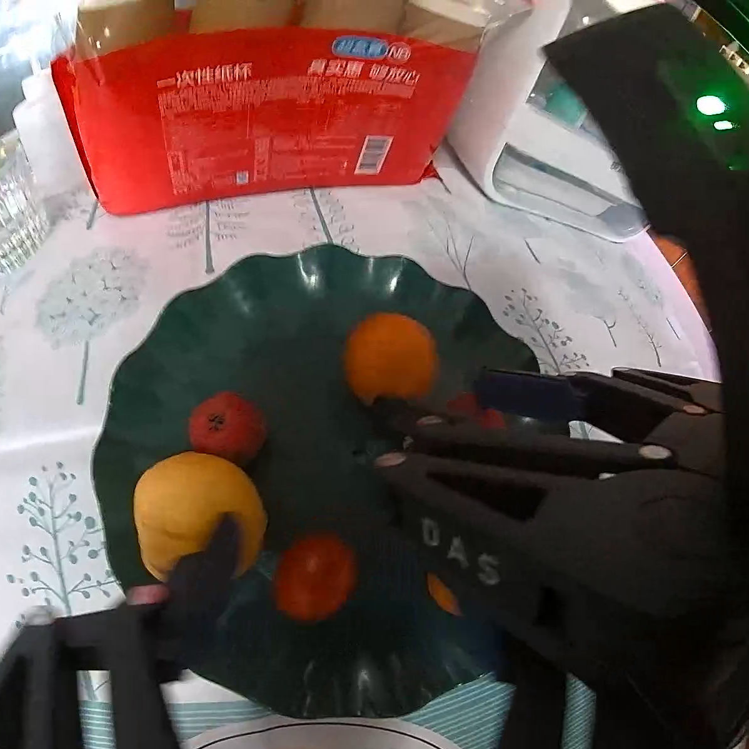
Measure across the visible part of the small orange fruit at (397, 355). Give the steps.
Real size: about 4.2 cm
Endpoints: (344, 363), (435, 350)
Apparent size = sqrt((435 - 344)^2 + (363 - 350)^2) = 92 px
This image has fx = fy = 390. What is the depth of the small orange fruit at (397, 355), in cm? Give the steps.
Distance from the camera = focal length * real size / apparent size = 390 * 4.2 / 92 = 17.8 cm
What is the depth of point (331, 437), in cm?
18.9
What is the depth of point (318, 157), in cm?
23.4
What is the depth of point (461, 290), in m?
0.213
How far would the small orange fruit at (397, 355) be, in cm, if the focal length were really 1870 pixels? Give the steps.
Distance from the camera = focal length * real size / apparent size = 1870 * 4.2 / 92 = 85.4 cm
